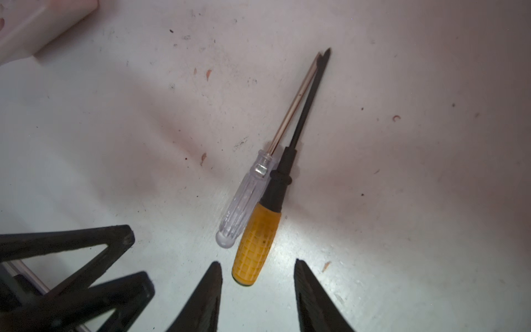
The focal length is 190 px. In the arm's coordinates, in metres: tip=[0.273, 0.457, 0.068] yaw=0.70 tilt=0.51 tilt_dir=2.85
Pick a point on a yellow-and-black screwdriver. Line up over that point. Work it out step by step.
Yellow-and-black screwdriver: at (260, 230)
Going straight down, the gripper lands at: (267, 242)
Offset right in the picture ≈ -0.004 m
Offset up in the picture ≈ 0.007 m
Picture right, in the arm's axes = (cos(yaw), sin(yaw)) = (cos(0.70), sin(0.70)) = (0.765, 0.644)
Picture up, in the arm's axes = (-sin(yaw), cos(yaw)) = (-0.644, 0.765)
Move = offset right * picture right + offset up * picture up = -0.004 * (0.765, 0.644) + 0.007 * (-0.644, 0.765) = (-0.008, 0.003) m
Goal = tip + move = (0.273, 0.457) + (-0.008, 0.003) = (0.265, 0.460) m
Length of the move = sqrt((-0.008)^2 + 0.003^2) = 0.009 m
Already lined up (within 0.02 m)? 0.009 < 0.02, so yes
